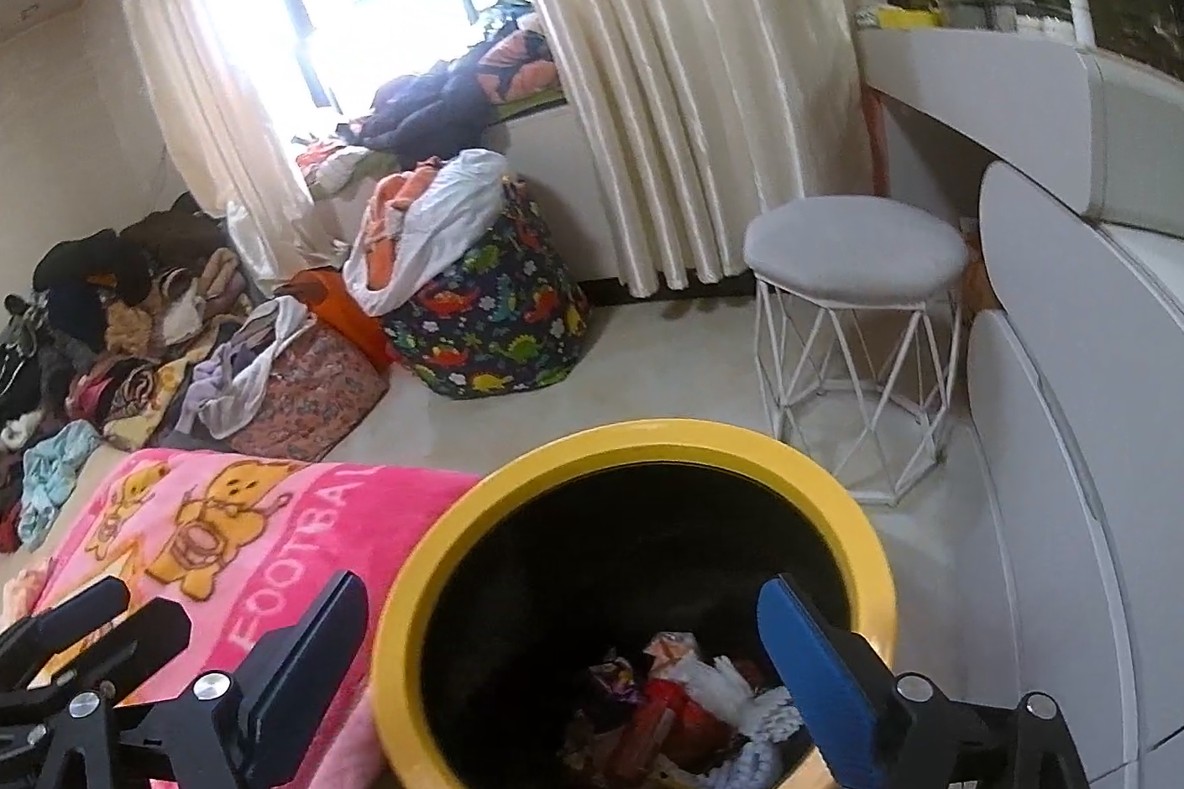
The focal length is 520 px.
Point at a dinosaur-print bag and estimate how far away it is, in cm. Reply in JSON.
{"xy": [499, 322], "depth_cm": 120.0}
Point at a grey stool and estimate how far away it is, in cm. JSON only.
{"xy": [844, 254], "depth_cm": 58.3}
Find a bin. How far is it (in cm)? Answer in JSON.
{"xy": [615, 535], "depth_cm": 36.8}
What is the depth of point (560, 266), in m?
1.333
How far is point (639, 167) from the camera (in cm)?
107.9
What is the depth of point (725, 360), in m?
1.210
